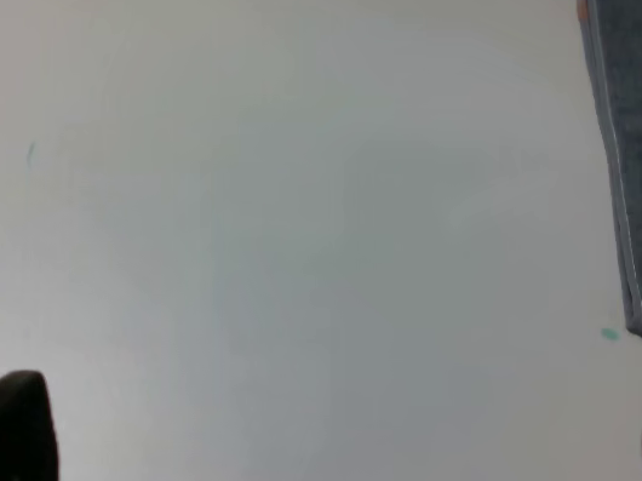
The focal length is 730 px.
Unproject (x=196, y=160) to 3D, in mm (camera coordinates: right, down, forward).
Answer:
(-78, -50, 459)

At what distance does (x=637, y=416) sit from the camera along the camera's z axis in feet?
1.28

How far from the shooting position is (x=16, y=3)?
1.725 feet

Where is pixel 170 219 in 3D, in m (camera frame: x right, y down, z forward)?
(-0.088, -0.012, 0.431)

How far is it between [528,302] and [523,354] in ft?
0.11

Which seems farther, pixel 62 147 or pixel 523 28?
pixel 523 28

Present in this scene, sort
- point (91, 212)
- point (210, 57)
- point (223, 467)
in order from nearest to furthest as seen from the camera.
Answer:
point (223, 467) < point (91, 212) < point (210, 57)

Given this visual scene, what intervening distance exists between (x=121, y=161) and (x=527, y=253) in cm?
25.3

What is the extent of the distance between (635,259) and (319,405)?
21.2 cm

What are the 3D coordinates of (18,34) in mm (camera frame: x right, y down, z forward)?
(-207, -141, 508)

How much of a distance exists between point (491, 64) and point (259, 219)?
0.734 ft

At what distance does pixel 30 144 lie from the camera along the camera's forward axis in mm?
452

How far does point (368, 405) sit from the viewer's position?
377 mm

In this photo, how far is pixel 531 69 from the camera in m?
0.54

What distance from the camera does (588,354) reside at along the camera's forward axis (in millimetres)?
407

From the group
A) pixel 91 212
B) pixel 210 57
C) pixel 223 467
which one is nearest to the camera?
pixel 223 467

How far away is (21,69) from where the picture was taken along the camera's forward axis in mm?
489

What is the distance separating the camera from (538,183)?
0.48 m

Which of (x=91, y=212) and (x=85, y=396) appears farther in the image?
(x=91, y=212)

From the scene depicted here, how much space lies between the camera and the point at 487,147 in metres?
0.49

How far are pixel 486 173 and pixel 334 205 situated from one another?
105mm

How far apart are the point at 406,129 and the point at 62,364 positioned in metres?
0.26

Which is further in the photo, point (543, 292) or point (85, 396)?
point (543, 292)
